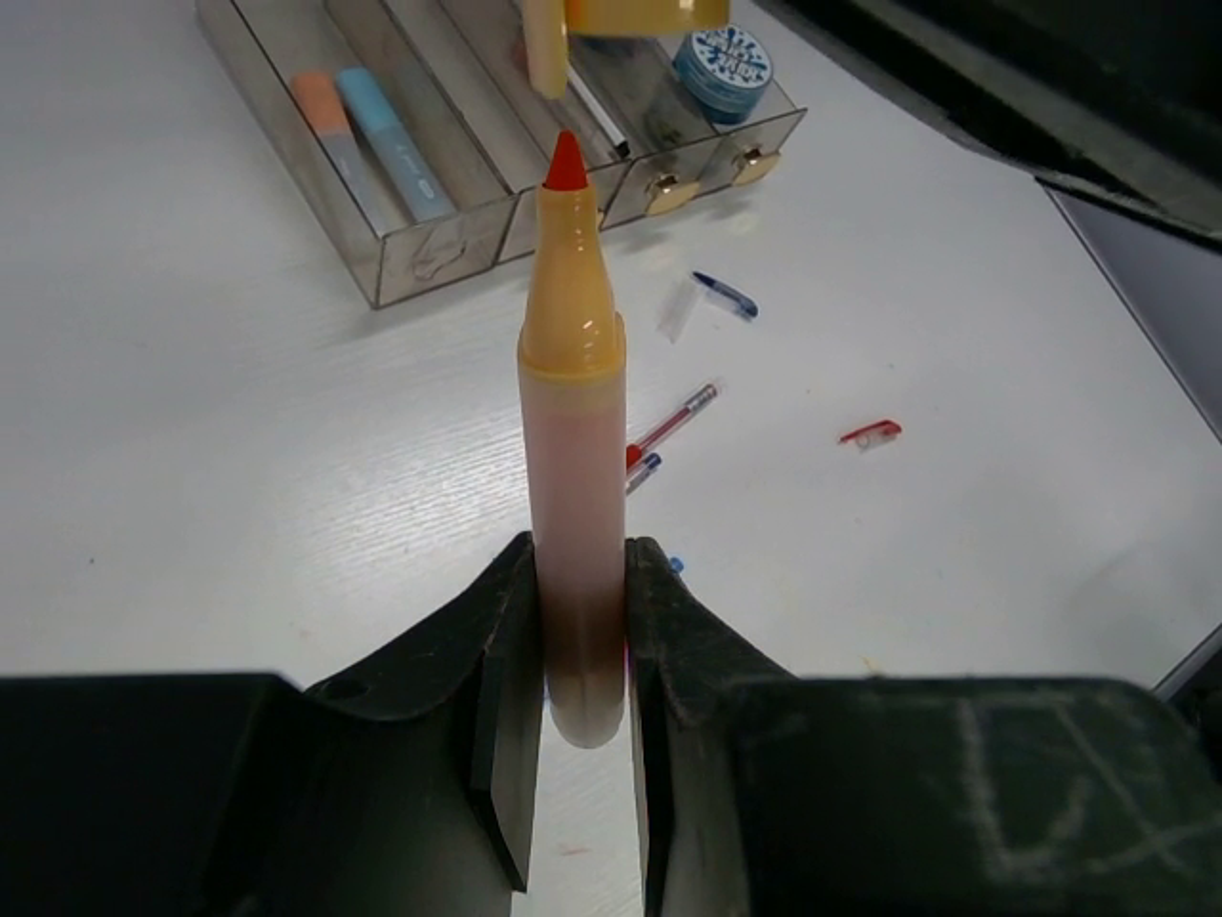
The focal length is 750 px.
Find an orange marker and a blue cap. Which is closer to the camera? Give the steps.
Orange marker: pixel (569, 344), depth ≈ 9.3 cm
Blue cap: pixel (358, 86), depth ≈ 43.5 cm
Compare the depths: 9.3 < 43.5
Answer: orange marker
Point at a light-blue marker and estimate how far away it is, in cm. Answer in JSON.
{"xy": [426, 199], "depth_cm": 42.8}
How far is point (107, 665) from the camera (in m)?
0.30
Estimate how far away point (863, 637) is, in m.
0.44
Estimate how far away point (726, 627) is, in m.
0.09
